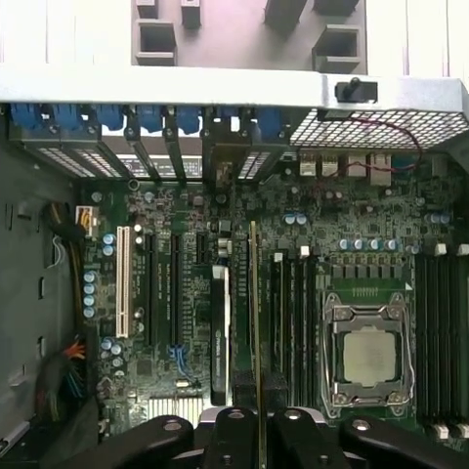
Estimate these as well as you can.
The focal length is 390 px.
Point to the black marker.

black marker not visible

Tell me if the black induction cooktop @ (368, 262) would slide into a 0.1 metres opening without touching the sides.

not visible

